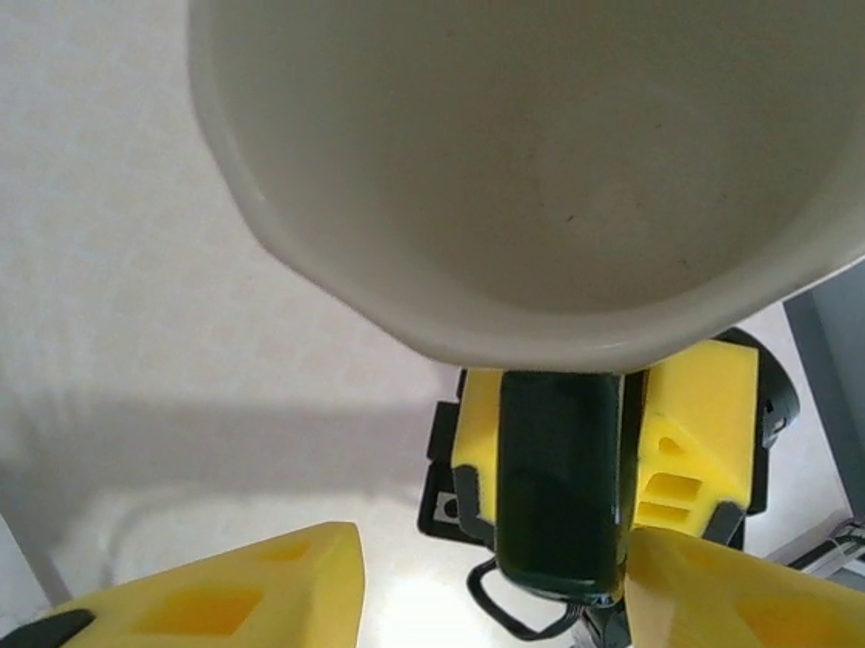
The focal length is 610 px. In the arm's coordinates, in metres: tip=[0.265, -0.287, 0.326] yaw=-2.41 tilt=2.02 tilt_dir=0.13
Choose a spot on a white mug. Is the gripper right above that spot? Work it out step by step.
White mug: pixel (573, 183)
Going straight down, the gripper lands at: (496, 554)
Gap right in the picture ≈ -0.049 m (measured in the arm's xy plane; from this camera angle, the point appears right of the landing spot)
Gap up in the picture ≈ -0.015 m (measured in the arm's xy plane; from this camera angle, the point appears above the landing spot)
Picture right, in the arm's axes = (cos(yaw), sin(yaw)) = (cos(-2.41), sin(-2.41)) = (-0.744, -0.668)
Picture up, in the arm's axes = (-sin(yaw), cos(yaw)) = (0.668, -0.744)
Move = gap right * picture right + gap up * picture up = -0.049 * (-0.744, -0.668) + (-0.015) * (0.668, -0.744) = (0.026, 0.044) m
New position = tip + move = (0.265, -0.287) + (0.026, 0.044) = (0.291, -0.243) m
Length of the move = sqrt(0.026^2 + 0.044^2) = 0.051 m
Lined up (within 0.02 m)? 0.051 >= 0.02, so no
